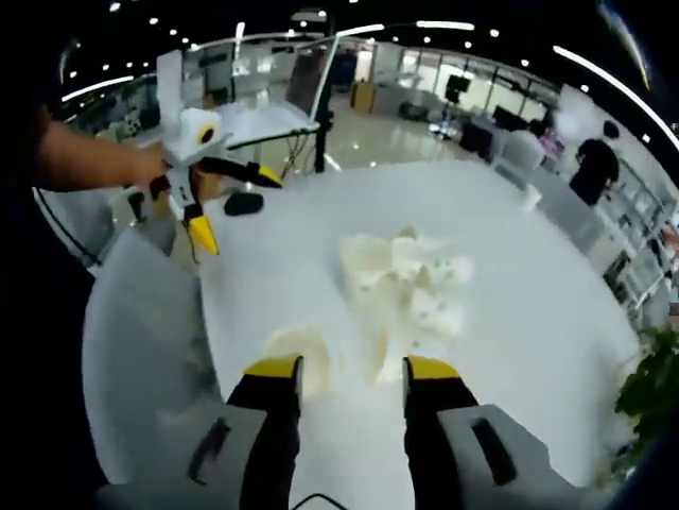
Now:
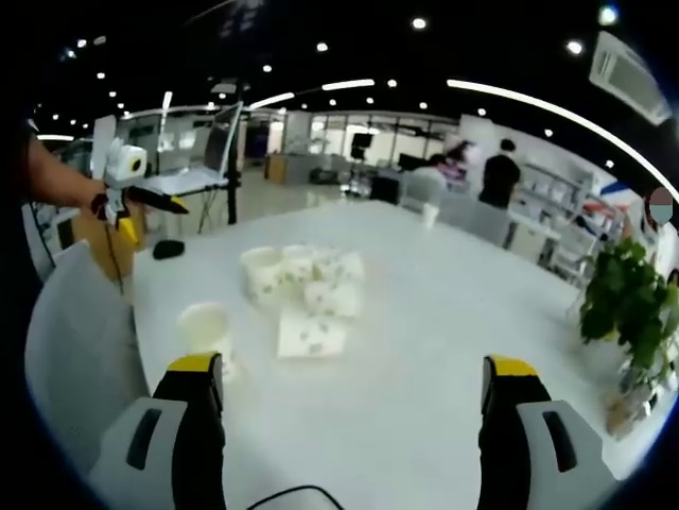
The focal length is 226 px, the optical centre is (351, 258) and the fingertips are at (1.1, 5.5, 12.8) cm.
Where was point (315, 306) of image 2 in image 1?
[419, 323]
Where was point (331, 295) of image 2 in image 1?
[439, 317]
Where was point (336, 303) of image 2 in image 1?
[443, 324]
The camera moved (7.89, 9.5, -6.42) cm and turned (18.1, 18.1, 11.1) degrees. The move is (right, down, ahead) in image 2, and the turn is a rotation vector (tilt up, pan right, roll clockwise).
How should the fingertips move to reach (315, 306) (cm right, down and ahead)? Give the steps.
Match in image 1: (419, 323)
Lens distortion: small
Without the rotation = (419, 323) rotated by (-18.1, -18.1, -11.1) degrees = (369, 395)
Shift in y = 395 - 306 = 89 px
Pixels from centre = 395 - 258 = 137 px
Depth = (focal length * move down - pixels from centre * move ahead) / shift = (226 * 9.5 - 137 * (-6.42)) / 89 = (2147 - (-879.54)) / 89 = 3026.54 / 89 = 34.0 cm
Right of the camera: about -5.5 cm
Down from the camera: about 7.4 cm
Offset = (right, down, depth) - fingertips = (-5.5, 7.4, 34.0) - (1.1, 5.5, 12.8) = (-6.6, 1.9, 21.2) cm
Between the fingers? no
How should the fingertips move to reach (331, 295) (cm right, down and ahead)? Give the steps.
Match in image 1: (439, 317)
Lens distortion: small
Without the rotation = (439, 317) rotated by (-18.1, -18.1, -11.1) degrees = (387, 381)
Shift in y = 381 - 295 = 86 px
Pixels from centre = 381 - 258 = 123 px
Depth = (focal length * move down - pixels from centre * move ahead) / shift = (226 * 9.5 - 123 * (-6.42)) / 86 = (2147 - (-789.66)) / 86 = 2936.66 / 86 = 34.1 cm
Right of the camera = (x - centre x) * depth / focal length = (331 - 351) * 34.1 / 226 = -3.0 cm
Down from the camera = (y - centre y) * depth / focal length = (295 - 258) * 34.1 / 226 = 5.6 cm
Offset = (right, down, depth) - fingertips = (-3.0, 5.6, 34.1) - (1.1, 5.5, 12.8) = (-4.1, 0.1, 21.3) cm
Between the fingers? no
